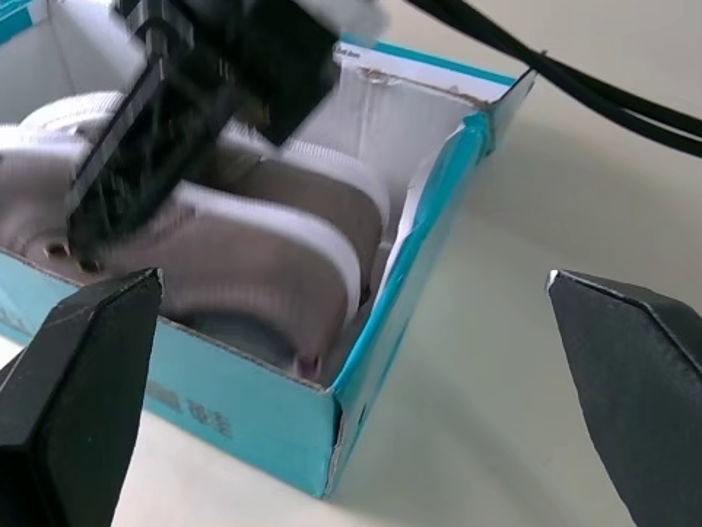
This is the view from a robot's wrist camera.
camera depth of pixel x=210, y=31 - 14 centimetres.
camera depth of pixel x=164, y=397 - 19 centimetres.
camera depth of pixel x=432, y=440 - 21 centimetres.
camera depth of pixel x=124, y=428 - 8 centimetres.
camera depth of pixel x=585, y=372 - 9 centimetres.
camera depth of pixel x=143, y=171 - 16 centimetres.
